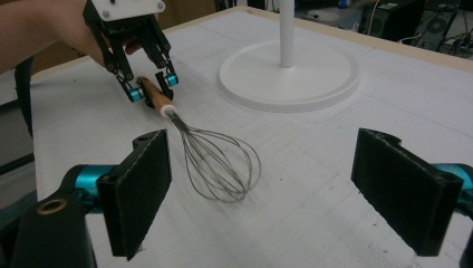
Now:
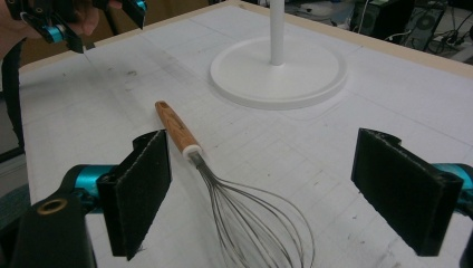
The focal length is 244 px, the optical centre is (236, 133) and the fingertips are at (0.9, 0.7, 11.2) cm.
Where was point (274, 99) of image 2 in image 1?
[285, 102]
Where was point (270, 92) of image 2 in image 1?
[280, 94]
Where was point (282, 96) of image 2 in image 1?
[293, 98]
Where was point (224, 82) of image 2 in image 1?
[233, 85]
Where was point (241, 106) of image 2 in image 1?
[251, 109]
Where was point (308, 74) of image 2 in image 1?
[319, 76]
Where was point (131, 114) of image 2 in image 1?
[139, 118]
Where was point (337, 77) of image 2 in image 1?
[350, 79]
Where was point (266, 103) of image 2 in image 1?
[276, 105]
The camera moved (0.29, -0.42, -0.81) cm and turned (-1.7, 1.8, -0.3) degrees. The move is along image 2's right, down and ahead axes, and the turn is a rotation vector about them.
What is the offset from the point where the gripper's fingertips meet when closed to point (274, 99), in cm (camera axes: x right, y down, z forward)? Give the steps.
Match in image 1: (285, 102)
Lens distortion: small
Corrected for the turn = (285, 102) rotated by (1.7, -1.8, 0.3) degrees = (277, 95)
Parallax in y = 95 − 99 = -4 px, too small to triangulate
Depth ≈ 30.6 cm
Right of the camera = (x − centre x) × depth ÷ focal length = (274 − 236) × 30.6 ÷ 244 = 4.8 cm
Down from the camera = (y − centre y) × depth ÷ focal length = (99 − 133) × 30.6 ÷ 244 = -4.3 cm
From the fingertips = (right, down, depth) − fingertips = (4.8, -4.3, 30.6) − (0.9, 0.7, 11.2) = (3.9, -5.0, 19.4) cm
If I closed now, would that point be between the fingertips? no
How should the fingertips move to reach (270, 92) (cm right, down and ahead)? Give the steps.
Match in image 1: (280, 94)
Lens distortion: small
Corrected for the turn = (280, 94) rotated by (1.7, -1.8, 0.3) degrees = (273, 87)
Parallax in y = 87 − 92 = -5 px, too small to triangulate
Depth ≈ 32.0 cm
Right of the camera = (x − centre x) × depth ÷ focal length = (270 − 236) × 32.0 ÷ 244 = 4.5 cm
Down from the camera = (y − centre y) × depth ÷ focal length = (92 − 133) × 32.0 ÷ 244 = -5.4 cm
From the fingertips = (right, down, depth) − fingertips = (4.5, -5.4, 32.0) − (0.9, 0.7, 11.2) = (3.6, -6.1, 20.8) cm
If I closed now, would that point be between the fingertips? no
